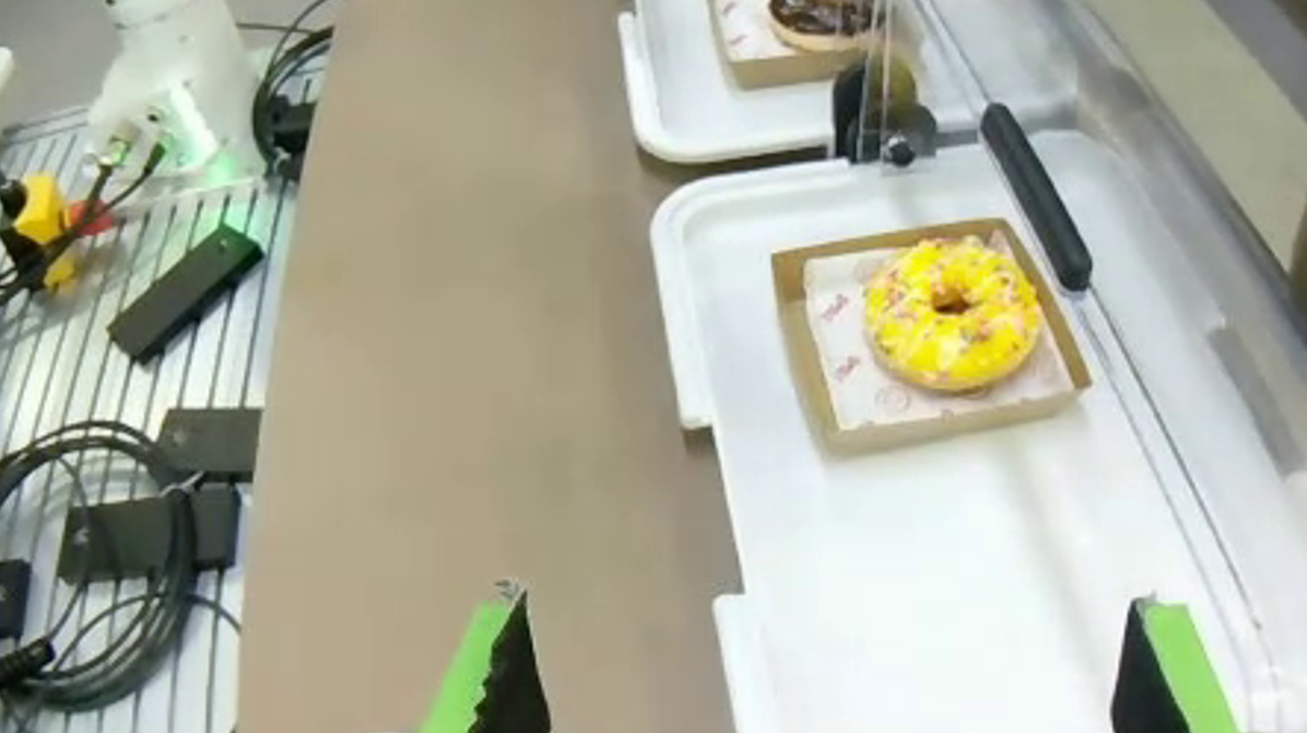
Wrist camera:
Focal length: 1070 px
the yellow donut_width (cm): 9.4
